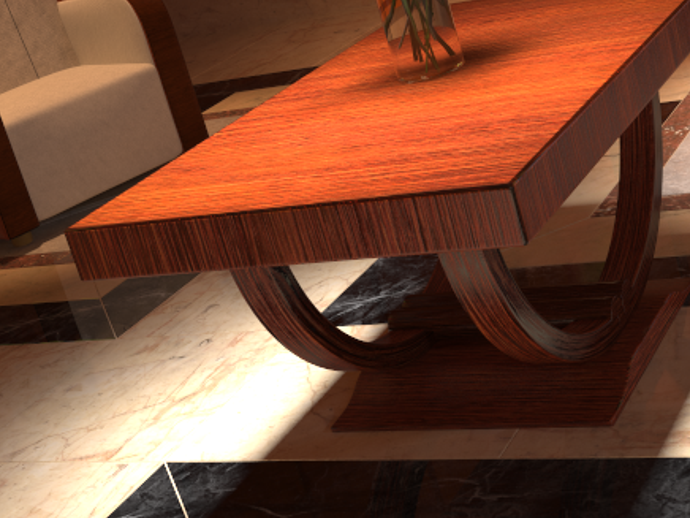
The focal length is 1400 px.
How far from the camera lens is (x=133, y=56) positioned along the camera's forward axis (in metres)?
4.38

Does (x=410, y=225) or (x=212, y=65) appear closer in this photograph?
(x=410, y=225)

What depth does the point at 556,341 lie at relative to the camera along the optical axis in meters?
2.14

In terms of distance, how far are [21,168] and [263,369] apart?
61.6 inches

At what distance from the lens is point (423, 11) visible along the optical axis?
2297mm

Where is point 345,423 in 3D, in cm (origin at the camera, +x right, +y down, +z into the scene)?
(0, 28, 245)

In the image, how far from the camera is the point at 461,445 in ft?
7.48

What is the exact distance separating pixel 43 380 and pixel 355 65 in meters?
1.02

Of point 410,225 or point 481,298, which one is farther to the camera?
point 481,298

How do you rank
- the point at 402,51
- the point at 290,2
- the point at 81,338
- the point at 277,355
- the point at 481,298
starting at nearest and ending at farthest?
the point at 481,298 < the point at 402,51 < the point at 277,355 < the point at 81,338 < the point at 290,2

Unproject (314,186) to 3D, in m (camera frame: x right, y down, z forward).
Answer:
(-0.04, -0.10, 1.94)

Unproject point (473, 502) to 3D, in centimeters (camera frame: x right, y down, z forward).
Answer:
(19, 36, 211)

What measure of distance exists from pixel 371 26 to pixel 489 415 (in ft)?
12.5

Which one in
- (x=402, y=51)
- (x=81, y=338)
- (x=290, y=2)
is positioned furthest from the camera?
(x=290, y=2)

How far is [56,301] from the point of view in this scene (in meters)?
3.59

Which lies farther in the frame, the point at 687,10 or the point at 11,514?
the point at 11,514

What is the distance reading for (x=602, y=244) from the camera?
114 inches

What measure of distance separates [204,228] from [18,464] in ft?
3.16

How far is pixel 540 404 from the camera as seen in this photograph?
230 cm

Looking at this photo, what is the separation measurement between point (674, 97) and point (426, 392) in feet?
5.33

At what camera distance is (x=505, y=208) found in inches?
68.0

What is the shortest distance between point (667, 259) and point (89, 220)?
119 cm

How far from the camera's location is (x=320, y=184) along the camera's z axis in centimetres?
194
